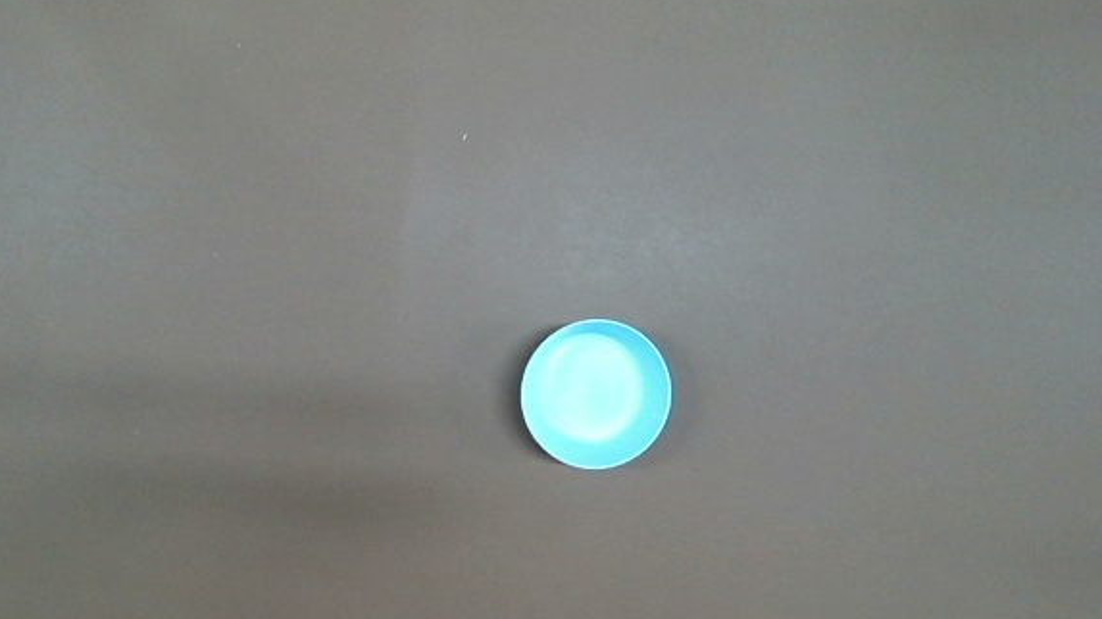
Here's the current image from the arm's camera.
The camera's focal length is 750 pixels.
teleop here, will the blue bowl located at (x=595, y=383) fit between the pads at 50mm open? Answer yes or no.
No.
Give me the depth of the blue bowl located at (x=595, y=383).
Somewhere near 629mm.
